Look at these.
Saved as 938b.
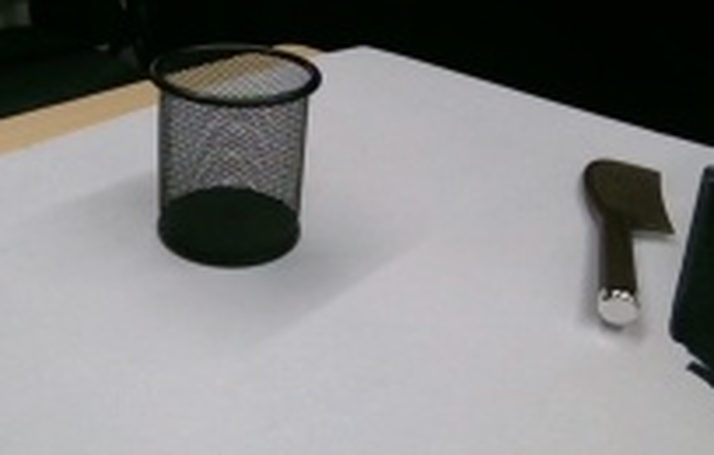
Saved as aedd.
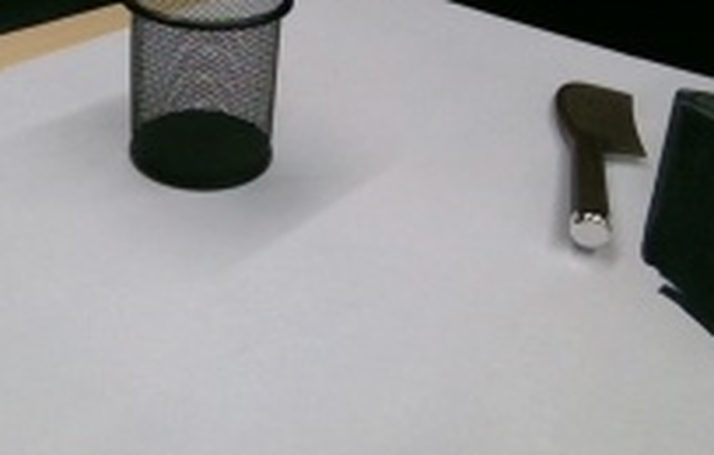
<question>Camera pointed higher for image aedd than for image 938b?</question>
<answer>no</answer>
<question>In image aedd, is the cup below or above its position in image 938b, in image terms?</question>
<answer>above</answer>
